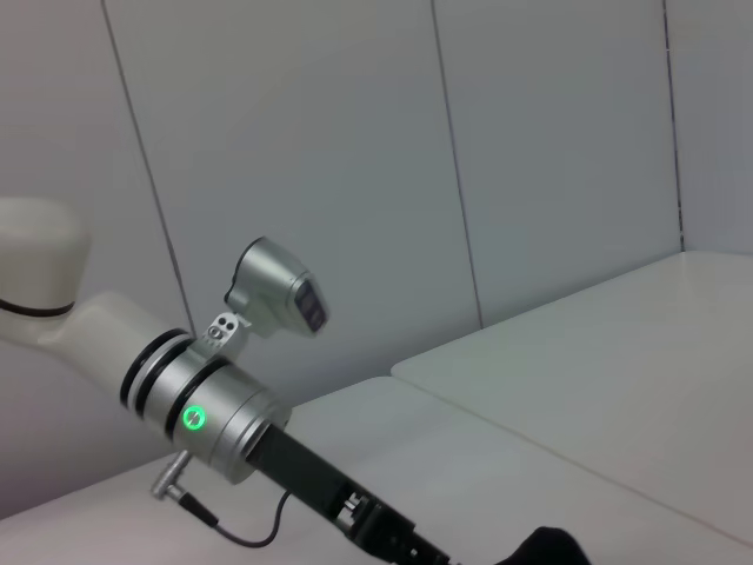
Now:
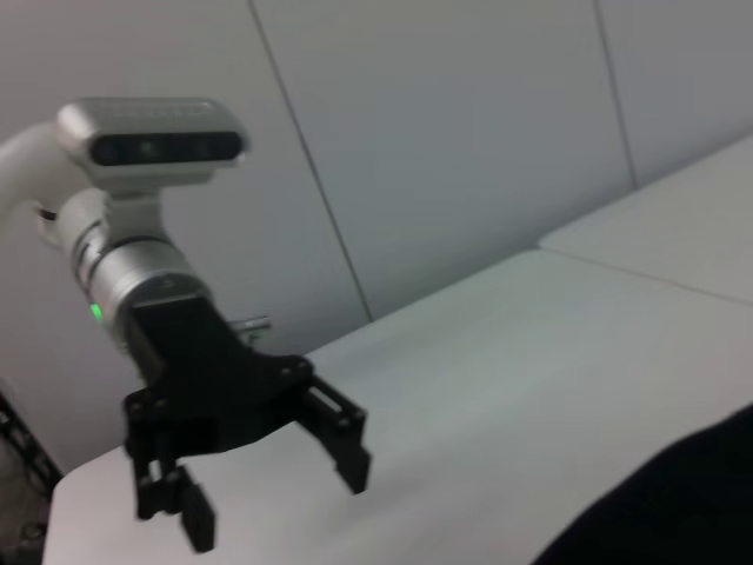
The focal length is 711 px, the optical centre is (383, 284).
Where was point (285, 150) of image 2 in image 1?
[152, 253]
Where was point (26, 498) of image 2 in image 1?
out of view
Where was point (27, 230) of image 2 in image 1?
out of view
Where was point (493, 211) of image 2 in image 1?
[352, 333]
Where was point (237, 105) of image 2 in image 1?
[108, 205]
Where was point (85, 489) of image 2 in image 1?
out of view
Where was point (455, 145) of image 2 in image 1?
[323, 268]
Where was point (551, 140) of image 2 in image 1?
[411, 275]
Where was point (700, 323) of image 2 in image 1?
[520, 471]
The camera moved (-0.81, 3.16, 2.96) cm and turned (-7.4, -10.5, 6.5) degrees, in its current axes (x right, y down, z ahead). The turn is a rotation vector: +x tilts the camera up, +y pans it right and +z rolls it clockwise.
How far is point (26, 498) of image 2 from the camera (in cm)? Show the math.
Same point in image 1: out of view, so can't triangulate
Depth by eye: about 207.9 cm
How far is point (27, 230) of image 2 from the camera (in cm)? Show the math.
Same point in image 1: out of view, so can't triangulate
Depth by eye: about 74.5 cm
